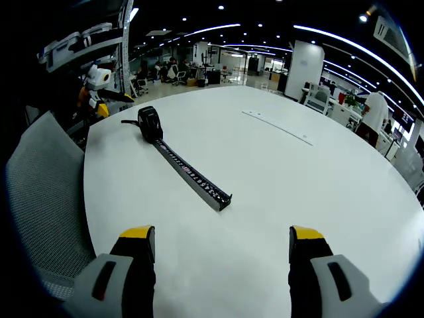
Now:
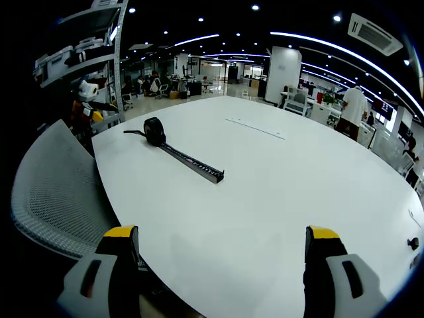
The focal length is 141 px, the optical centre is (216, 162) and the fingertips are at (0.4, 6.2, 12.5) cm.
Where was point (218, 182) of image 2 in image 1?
[221, 209]
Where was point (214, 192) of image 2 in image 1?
[216, 223]
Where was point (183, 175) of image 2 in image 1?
[178, 191]
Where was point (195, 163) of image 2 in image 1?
[193, 176]
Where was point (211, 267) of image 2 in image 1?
out of view
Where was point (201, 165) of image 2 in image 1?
[201, 180]
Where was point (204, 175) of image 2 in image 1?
[204, 196]
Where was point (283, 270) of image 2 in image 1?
out of view
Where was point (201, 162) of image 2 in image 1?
[201, 175]
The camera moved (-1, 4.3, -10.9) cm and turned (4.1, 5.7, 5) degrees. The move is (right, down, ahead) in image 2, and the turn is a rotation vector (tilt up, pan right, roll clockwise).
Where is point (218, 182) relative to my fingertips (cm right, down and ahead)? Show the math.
In image 1: (221, 209)
Lens distortion: small
Corrected for the turn = (221, 209) rotated by (-4.1, -5.7, -5) degrees = (212, 220)
Parallax in y = 220 - 182 = 38 px
Pixels from centre = 220 - 162 = 58 px
Depth = (focal length * move down - pixels from centre * move ahead) / parallax = (141 * 4.3 - 58 * (-10.9)) / 38 = (606.3 - (-632.2)) / 38 = 1238.5 / 38 = 32.6 cm
Right of the camera = (x - centre x) * depth / focal length = (218 - 216) * 32.6 / 141 = 0.5 cm
Down from the camera = (y - centre y) * depth / focal length = (182 - 162) * 32.6 / 141 = 4.6 cm
From the fingertips = (right, down, depth) - fingertips = (0.5, 4.6, 32.6) - (0.4, 6.2, 12.5) = (0.1, -1.6, 20.1) cm
Would closing now pinch that exact spot? no
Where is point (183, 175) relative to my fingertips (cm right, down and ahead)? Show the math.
In image 1: (178, 191)
Lens distortion: small
Corrected for the turn = (178, 191) rotated by (-4.1, -5.7, -5) degrees = (165, 207)
Parallax in y = 207 - 175 = 32 px
Pixels from centre = 207 - 162 = 45 px
Depth = (focal length * move down - pixels from centre * move ahead) / parallax = (141 * 4.3 - 45 * (-10.9)) / 32 = (606.3 - (-490.5)) / 32 = 1096.8 / 32 = 34.3 cm
Right of the camera = (x - centre x) * depth / focal length = (183 - 216) * 34.3 / 141 = -8.0 cm
Down from the camera = (y - centre y) * depth / focal length = (175 - 162) * 34.3 / 141 = 3.2 cm
From the fingertips = (right, down, depth) - fingertips = (-8.0, 3.2, 34.3) - (0.4, 6.2, 12.5) = (-8.4, -3.0, 21.8) cm
Would closing now pinch that exact spot? no
